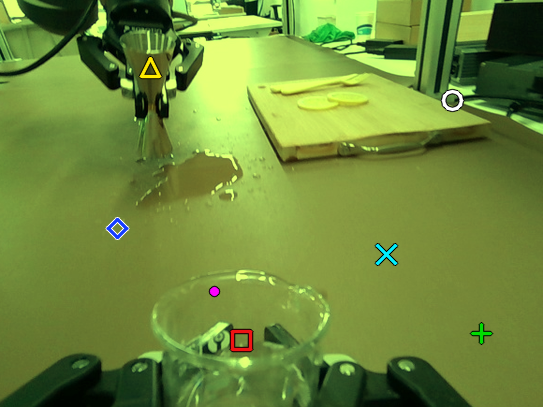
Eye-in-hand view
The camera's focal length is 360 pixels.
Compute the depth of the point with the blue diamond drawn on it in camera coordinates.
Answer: approx. 29.1 centimetres
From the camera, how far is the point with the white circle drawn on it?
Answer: approx. 54.5 centimetres
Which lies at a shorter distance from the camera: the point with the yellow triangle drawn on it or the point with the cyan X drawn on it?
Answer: the point with the cyan X drawn on it
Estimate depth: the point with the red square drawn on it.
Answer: approx. 14.8 centimetres
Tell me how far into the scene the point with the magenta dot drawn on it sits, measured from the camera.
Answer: approx. 17.3 centimetres
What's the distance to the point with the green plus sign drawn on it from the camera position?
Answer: approx. 17.9 centimetres
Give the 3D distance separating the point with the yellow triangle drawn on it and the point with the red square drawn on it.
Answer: approx. 28.3 centimetres
